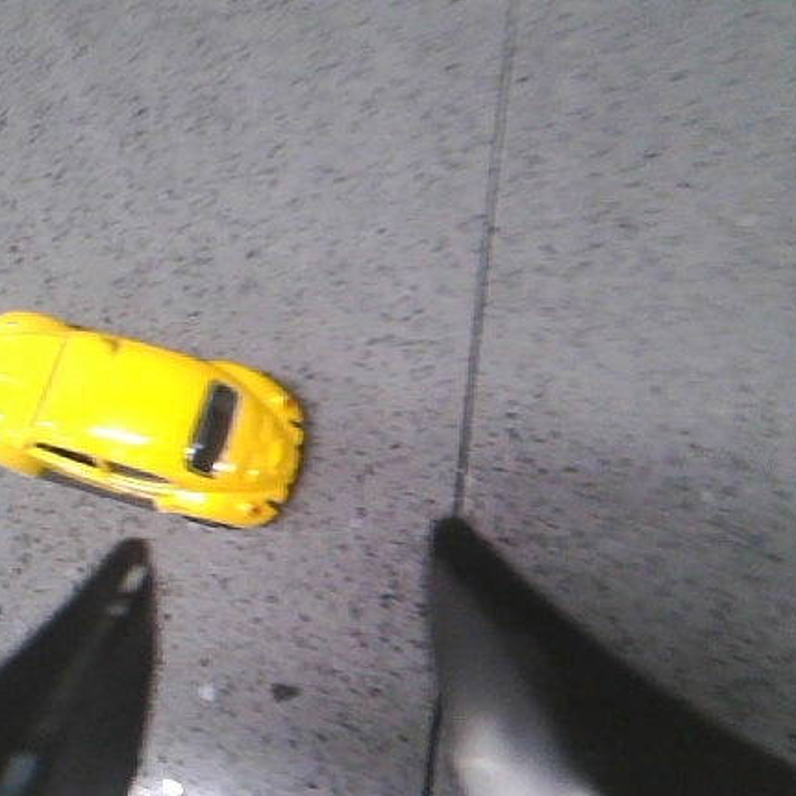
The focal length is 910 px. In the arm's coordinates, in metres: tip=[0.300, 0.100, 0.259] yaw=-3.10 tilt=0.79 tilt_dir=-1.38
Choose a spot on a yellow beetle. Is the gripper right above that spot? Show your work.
Yellow beetle: pixel (167, 430)
Spot straight below the gripper: (388, 682)
Gap right in the image ≈ -0.052 m
Gap up in the image ≈ 0.062 m
Image right, in the arm's axes = (cos(yaw), sin(yaw)) = (cos(-3.10), sin(-3.10)) = (-0.999, -0.042)
Image up, in the arm's axes = (-sin(yaw), cos(yaw)) = (0.042, -0.999)
Move = gap right × image right + gap up × image up = -0.052 × (-0.999, -0.042) + 0.062 × (0.042, -0.999) = (0.055, -0.060) m
Target = tip + move = (0.300, 0.100) + (0.055, -0.060) = (0.355, 0.040) m
Distance to move = √(0.055² + (-0.060)²) = 0.081 m
Lined up (within 0.02 m)? 0.081 ≥ 0.02, so no
